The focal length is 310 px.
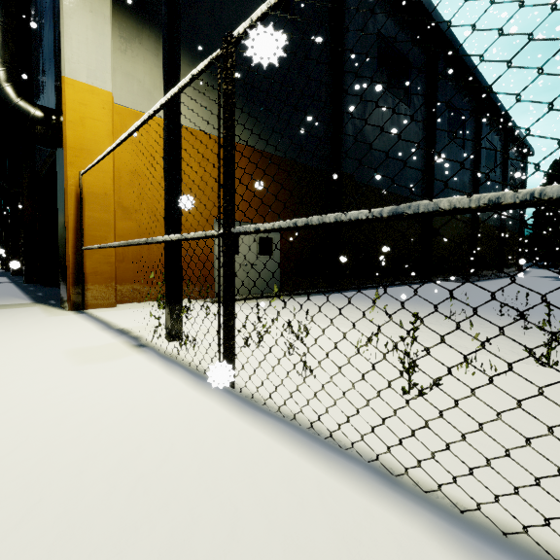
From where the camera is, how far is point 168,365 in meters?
3.29

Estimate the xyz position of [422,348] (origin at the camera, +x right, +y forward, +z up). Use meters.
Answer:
(1.84, 4.13, -0.89)

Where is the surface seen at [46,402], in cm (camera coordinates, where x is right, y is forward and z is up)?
(-183, 238, -95)

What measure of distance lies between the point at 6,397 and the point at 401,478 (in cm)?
294

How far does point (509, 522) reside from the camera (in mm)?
1380

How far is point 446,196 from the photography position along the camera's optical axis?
76.3 feet

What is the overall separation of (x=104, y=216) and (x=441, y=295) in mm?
11842

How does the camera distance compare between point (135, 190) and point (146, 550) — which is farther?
point (135, 190)

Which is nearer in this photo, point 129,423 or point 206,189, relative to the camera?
point 129,423

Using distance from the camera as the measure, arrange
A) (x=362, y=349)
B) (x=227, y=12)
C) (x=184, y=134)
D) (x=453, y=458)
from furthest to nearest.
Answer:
(x=227, y=12) > (x=184, y=134) > (x=362, y=349) > (x=453, y=458)

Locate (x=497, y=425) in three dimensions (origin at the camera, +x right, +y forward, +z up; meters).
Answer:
(1.47, 2.18, -0.99)

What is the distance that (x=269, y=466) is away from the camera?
170 centimetres

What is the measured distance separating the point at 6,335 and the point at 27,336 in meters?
0.33

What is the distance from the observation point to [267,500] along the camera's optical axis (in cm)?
147

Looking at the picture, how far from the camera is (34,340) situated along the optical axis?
415 cm

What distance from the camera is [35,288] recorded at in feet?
38.9

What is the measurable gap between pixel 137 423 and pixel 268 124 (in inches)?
432

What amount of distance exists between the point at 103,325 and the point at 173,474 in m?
4.38

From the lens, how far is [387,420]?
2224 millimetres

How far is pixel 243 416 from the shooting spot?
224 cm

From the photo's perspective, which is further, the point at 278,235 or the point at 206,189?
the point at 278,235

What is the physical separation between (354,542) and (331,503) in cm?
21

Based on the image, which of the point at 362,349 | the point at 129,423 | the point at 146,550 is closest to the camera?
the point at 146,550
